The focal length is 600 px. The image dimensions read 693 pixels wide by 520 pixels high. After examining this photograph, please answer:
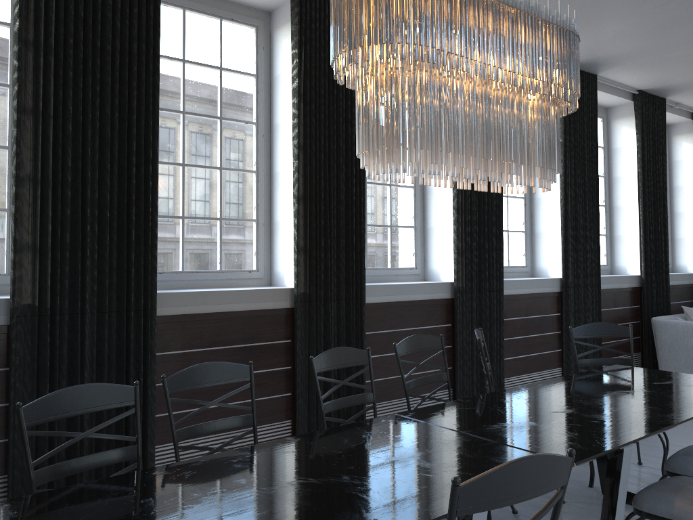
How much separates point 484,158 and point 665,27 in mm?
3738

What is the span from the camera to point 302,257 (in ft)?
13.0

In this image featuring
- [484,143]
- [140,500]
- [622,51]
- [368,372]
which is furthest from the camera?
[622,51]

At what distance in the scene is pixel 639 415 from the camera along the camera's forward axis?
2.63m

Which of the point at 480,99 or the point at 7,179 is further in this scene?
the point at 7,179

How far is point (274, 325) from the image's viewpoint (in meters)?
3.89

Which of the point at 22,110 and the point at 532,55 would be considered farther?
the point at 22,110

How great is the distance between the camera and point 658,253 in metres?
6.89

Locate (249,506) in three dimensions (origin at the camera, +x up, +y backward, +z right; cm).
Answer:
(-76, -167, -27)

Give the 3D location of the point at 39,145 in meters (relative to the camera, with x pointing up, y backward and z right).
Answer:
(0.46, -3.02, -1.54)

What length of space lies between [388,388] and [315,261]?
1.20m

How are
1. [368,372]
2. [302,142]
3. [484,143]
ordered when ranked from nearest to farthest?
[484,143]
[302,142]
[368,372]

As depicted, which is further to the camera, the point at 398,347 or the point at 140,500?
the point at 398,347

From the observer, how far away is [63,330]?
305 cm

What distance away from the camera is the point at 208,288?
3.99 metres

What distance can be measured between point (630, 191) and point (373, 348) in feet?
13.8

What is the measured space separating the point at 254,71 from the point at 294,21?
1.58ft

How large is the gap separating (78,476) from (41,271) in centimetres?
105

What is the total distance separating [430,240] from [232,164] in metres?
1.90

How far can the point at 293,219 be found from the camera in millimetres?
3962

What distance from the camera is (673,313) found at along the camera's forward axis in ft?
23.8

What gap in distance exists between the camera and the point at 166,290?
368 centimetres

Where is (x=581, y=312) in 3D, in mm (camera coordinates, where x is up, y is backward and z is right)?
(-754, -5908, 2317)
